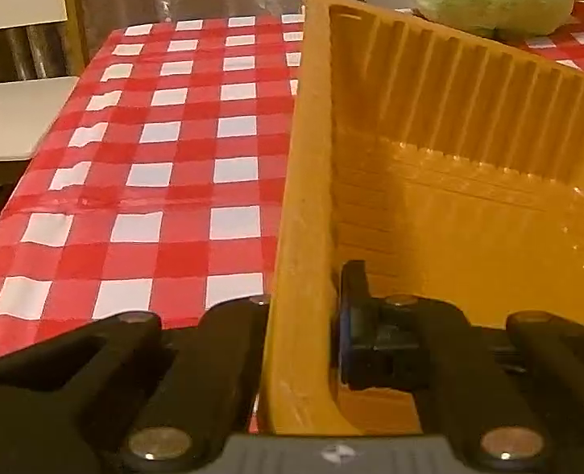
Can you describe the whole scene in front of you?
Your dark gripper is at the bottom of the view, right up against the rim of a yellow-orange container with ridged inner walls. The container sits on a table with a red and white checkered cloth. A pale green, rounded object is partly visible at the top right, and part of what may be a chair is at the top left.
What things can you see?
I can see a yellow-orange container, a red and white checkered cloth, a pale green rounded object, part of what may be a chair, and my dark gripper.
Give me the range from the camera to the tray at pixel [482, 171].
Looks like 30.0 cm.
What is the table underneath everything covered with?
A red and white checkered cloth.
